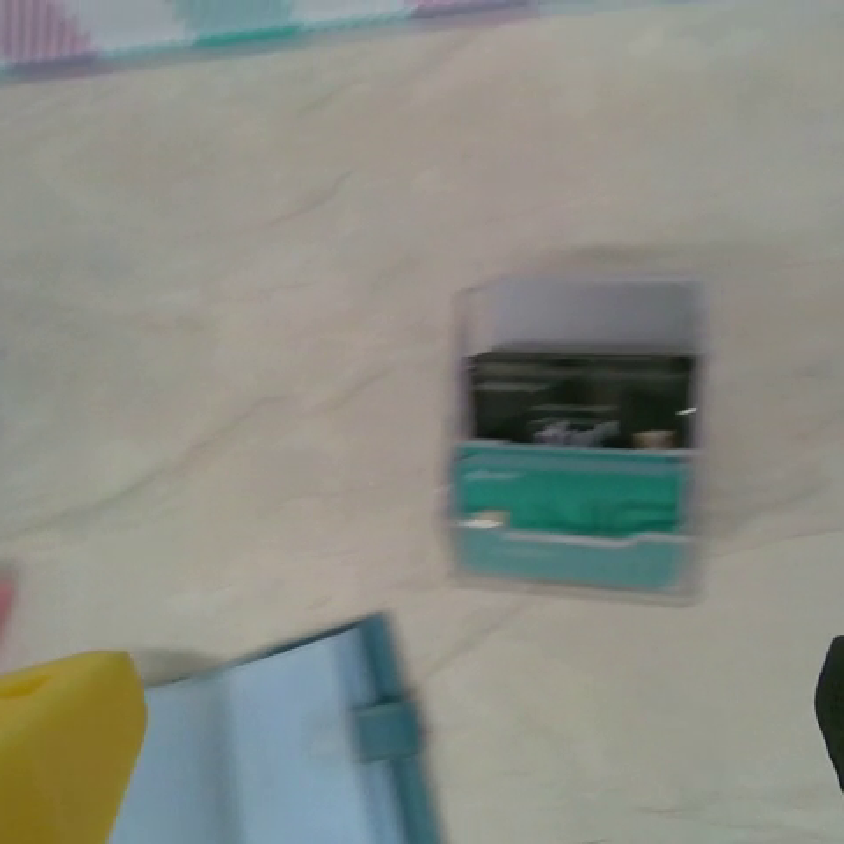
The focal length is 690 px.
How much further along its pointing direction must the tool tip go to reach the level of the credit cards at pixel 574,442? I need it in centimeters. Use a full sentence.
Only counting the approach direction, the credit cards at pixel 574,442 is forward of the fingertip plane by 17.8 centimeters.
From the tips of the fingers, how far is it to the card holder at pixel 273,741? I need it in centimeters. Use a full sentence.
From the fingertips, the distance to the card holder at pixel 273,741 comes to 24.0 centimeters.
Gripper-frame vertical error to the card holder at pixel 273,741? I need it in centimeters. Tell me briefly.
The gripper should go 17.8 centimeters down.
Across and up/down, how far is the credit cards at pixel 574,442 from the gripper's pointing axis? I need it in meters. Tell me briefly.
It's 0.038 meters right and 0.056 meters down.
